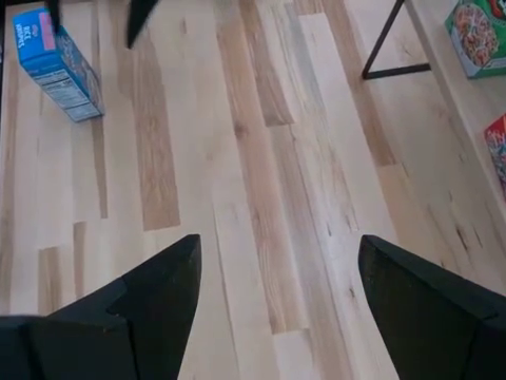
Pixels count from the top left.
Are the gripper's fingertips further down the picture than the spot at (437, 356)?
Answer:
No.
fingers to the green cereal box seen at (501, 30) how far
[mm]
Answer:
Roughly 299 mm.
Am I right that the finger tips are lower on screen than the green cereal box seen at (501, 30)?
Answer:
Yes.
